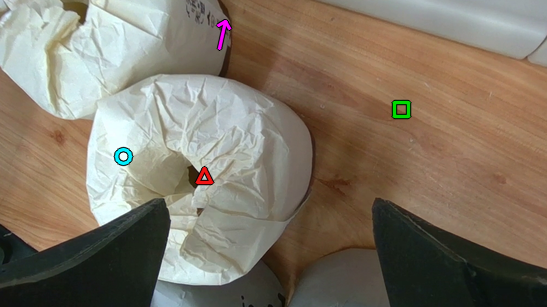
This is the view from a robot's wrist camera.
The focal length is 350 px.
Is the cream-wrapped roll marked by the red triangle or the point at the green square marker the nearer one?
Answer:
The cream-wrapped roll marked by the red triangle
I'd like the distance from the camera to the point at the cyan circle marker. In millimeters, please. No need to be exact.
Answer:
168 mm
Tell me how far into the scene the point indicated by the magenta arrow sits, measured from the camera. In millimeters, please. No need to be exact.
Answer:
261 mm
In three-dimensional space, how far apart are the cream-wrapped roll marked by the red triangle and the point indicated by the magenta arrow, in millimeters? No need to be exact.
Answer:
145 mm
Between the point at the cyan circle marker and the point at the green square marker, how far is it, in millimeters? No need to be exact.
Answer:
188 mm
